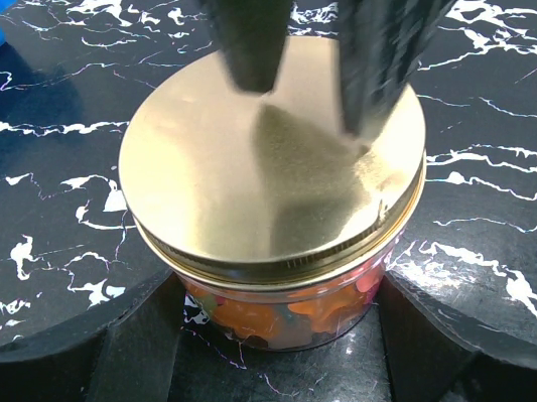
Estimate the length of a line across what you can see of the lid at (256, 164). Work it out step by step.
Real span ≈ 7.6 cm
Edge pixels: (124, 191), (425, 131)
Span in the image = √((425 − 124)² + (191 − 131)²) = 307 px
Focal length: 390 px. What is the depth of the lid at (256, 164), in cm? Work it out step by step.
Depth = focal length × real span / span in the image = 390 × 7.6 / 307 = 9.7 cm
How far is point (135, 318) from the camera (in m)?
0.10
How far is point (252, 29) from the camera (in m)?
0.09
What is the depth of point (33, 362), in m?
0.06
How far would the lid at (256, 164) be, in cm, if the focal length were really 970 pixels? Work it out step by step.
Depth = focal length × real span / span in the image = 970 × 7.6 / 307 = 24.0 cm
